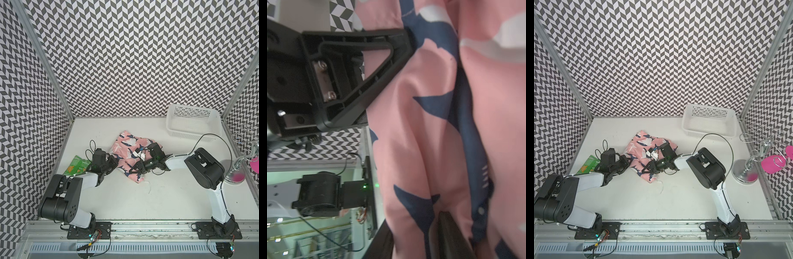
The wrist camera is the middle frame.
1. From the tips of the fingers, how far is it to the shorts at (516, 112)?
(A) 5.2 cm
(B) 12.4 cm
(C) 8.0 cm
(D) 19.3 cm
C
